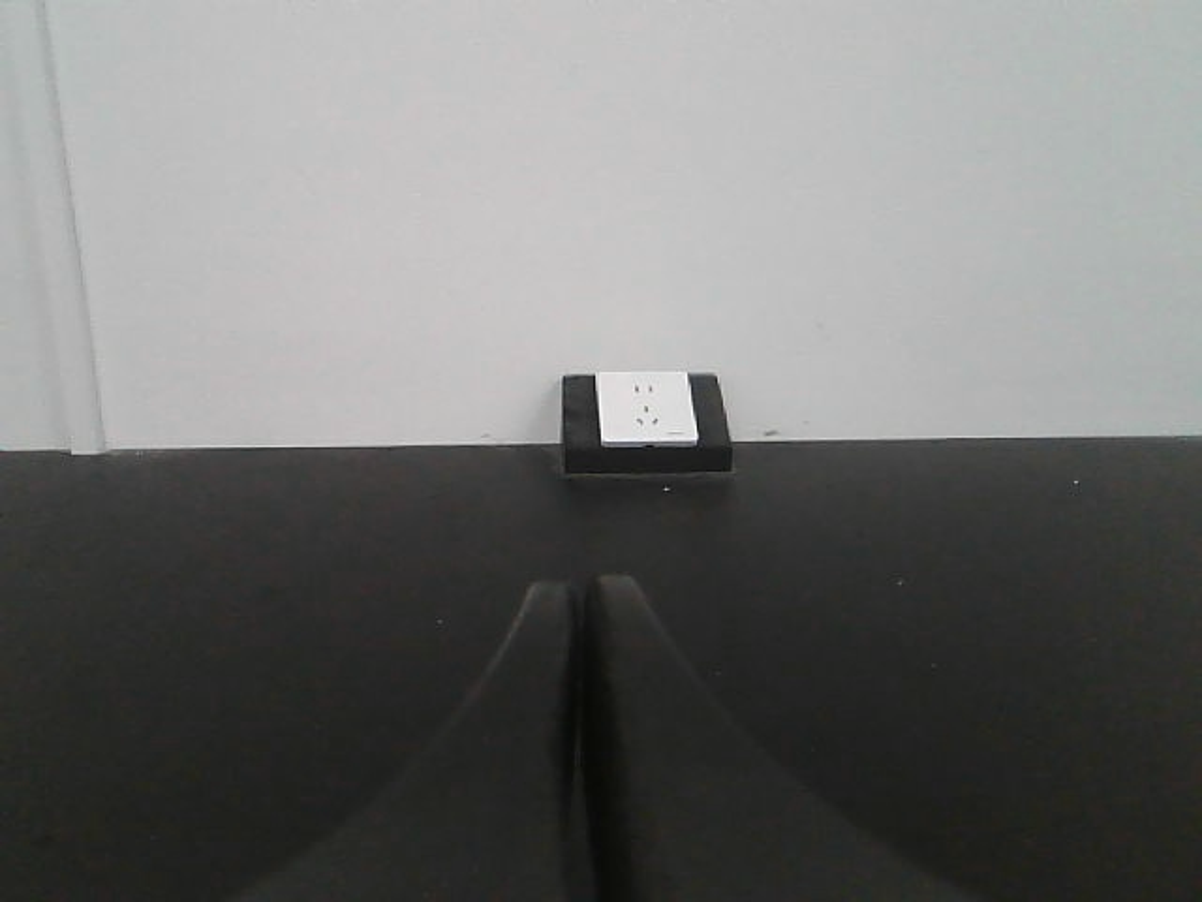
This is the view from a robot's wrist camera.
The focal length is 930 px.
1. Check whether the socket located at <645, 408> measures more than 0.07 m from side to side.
Yes
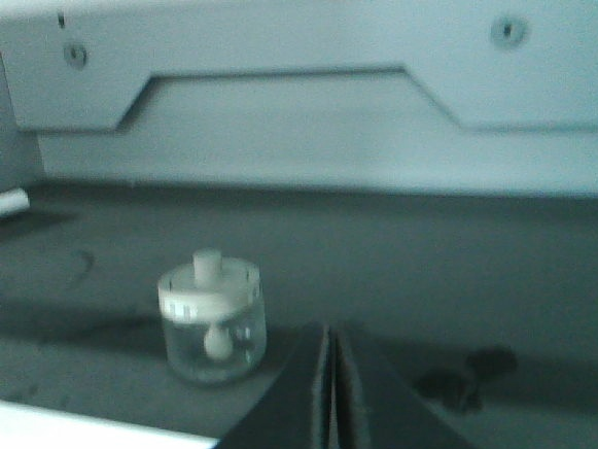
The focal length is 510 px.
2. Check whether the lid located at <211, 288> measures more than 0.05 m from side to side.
Yes
